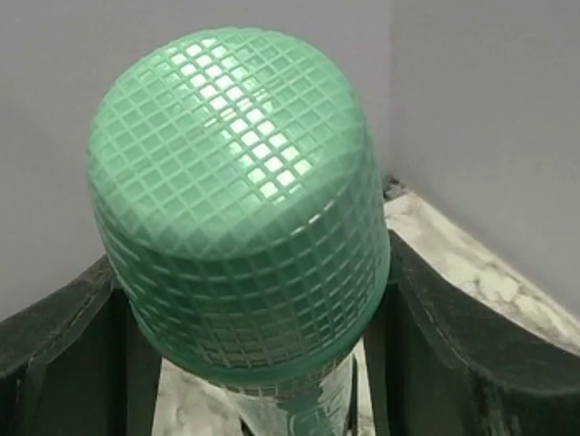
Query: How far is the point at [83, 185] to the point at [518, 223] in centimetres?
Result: 42.4 cm
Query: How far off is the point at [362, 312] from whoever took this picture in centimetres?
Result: 9.8 cm
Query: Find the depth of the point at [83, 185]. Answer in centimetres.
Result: 61.6 cm
